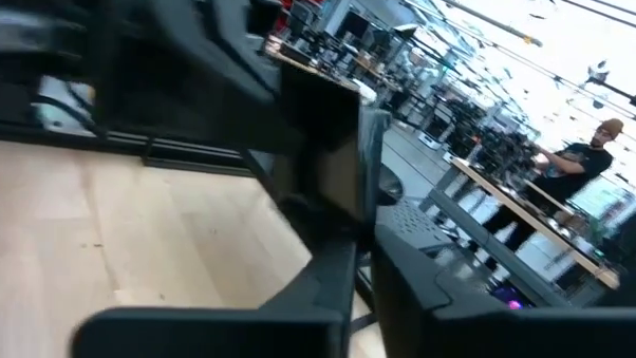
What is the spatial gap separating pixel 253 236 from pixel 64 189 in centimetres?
21.7

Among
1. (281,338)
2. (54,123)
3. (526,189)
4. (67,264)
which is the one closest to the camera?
(281,338)

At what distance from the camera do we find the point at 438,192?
8.726ft

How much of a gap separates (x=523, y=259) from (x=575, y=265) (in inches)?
11.73

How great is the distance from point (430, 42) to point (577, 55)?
1.839m

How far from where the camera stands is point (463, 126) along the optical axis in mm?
4580

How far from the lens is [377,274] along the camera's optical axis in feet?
0.296

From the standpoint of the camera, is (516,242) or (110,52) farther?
(516,242)

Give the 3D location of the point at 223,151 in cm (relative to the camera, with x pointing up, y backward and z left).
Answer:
(4.6, -57.4, 15.7)

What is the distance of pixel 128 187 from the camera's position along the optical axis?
414mm

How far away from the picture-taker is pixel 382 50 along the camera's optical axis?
5.090 meters

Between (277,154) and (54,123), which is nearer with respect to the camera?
(277,154)

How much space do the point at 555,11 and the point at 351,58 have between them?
98.78 inches

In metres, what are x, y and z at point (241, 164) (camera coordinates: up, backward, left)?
(0.025, -0.590, 0.131)

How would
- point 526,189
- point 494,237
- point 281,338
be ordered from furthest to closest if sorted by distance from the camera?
point 526,189 → point 494,237 → point 281,338

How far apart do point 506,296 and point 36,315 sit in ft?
7.813

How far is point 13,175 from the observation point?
34.0 centimetres

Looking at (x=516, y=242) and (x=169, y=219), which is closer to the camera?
(x=169, y=219)

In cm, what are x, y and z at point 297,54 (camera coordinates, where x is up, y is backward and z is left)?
(91.8, -252.5, 15.1)

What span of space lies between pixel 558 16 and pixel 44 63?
4.845 metres

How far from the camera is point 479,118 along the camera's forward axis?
443.8 cm

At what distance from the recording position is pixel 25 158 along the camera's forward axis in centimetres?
36.5

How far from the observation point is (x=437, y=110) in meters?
4.778
